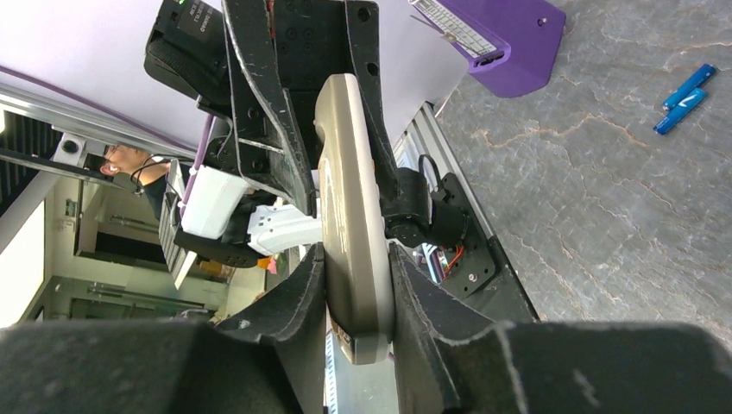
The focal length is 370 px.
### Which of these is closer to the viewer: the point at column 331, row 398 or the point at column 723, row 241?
the point at column 723, row 241

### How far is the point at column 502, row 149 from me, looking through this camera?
approximately 20.0 inches

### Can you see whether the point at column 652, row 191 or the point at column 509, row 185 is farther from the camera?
the point at column 509, row 185

